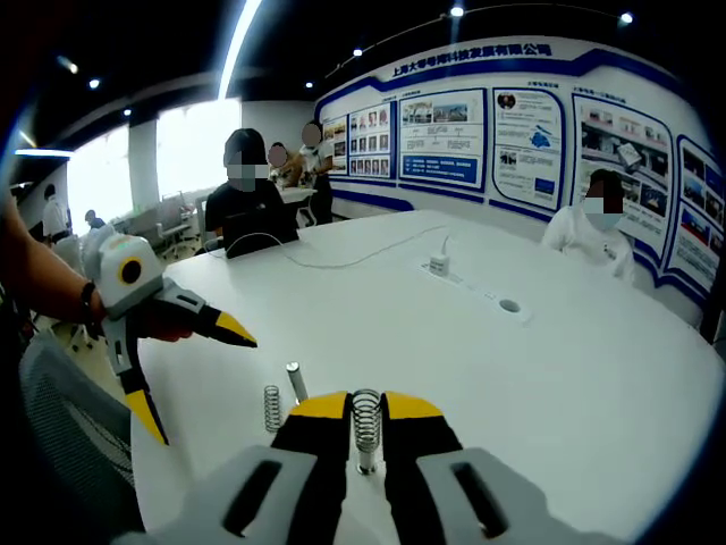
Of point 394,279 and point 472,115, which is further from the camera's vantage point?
point 472,115

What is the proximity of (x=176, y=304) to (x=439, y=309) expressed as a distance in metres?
0.368

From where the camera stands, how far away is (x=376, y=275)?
486 mm

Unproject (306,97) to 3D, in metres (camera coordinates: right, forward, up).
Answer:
(-1.266, 3.817, 3.841)

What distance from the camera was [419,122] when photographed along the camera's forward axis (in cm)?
228.1

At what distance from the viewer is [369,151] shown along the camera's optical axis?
10.329 ft

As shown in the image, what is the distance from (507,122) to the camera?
4.882 ft

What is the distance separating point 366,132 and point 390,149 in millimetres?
616

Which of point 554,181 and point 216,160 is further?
point 216,160

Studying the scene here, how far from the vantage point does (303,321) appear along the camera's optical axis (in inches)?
13.68

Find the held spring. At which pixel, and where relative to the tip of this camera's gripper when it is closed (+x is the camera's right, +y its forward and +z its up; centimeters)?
(365,414), offset (-0.5, -1.1, -1.1)

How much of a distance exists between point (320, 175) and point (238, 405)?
2.493 metres

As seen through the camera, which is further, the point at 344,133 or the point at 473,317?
the point at 344,133

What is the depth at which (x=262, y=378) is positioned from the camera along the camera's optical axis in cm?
24.4

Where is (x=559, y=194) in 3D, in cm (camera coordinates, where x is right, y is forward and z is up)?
(157.1, 138.3, 69.6)

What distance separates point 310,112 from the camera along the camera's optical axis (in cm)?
403.5

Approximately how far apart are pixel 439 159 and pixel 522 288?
7.562ft

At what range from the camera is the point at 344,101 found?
3207mm
